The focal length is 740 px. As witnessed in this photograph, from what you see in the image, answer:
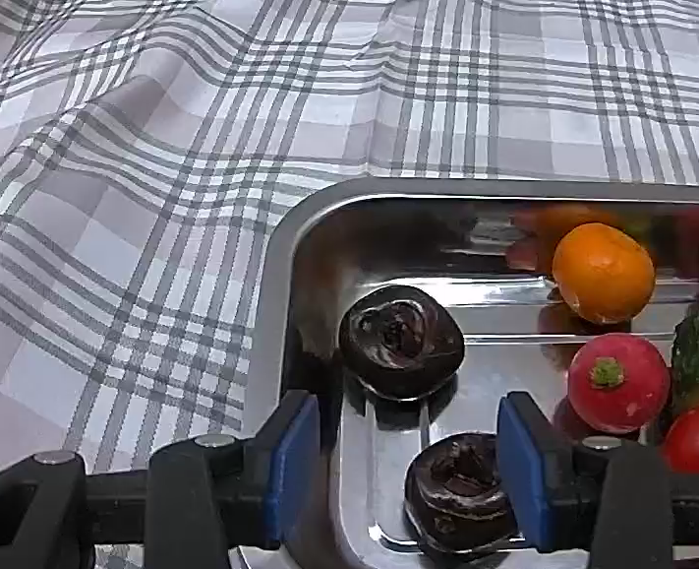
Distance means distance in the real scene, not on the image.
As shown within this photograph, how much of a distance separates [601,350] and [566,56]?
204mm

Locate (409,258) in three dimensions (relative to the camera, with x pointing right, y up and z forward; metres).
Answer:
(0.025, 0.011, 0.308)

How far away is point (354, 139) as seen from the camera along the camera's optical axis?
344 mm

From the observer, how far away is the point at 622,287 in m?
0.27

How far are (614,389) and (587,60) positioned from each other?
217 millimetres

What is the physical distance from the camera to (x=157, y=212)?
0.32 meters

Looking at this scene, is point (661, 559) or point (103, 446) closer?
point (661, 559)

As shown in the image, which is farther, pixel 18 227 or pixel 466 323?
pixel 466 323

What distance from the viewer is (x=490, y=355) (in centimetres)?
28.6

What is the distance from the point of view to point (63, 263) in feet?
0.85

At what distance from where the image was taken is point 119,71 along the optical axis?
1.181 ft

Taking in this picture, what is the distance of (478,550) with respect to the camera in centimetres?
22.7

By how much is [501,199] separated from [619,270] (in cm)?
5.7

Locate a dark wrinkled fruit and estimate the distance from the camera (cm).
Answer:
(458, 495), 22.2 cm

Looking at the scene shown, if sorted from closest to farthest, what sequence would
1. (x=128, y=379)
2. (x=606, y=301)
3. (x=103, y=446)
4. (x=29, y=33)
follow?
(x=103, y=446)
(x=128, y=379)
(x=606, y=301)
(x=29, y=33)

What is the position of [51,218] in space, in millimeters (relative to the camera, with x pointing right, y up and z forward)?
(-116, 24, 267)

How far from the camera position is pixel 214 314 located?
28.0 centimetres

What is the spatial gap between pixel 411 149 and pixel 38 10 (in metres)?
0.31
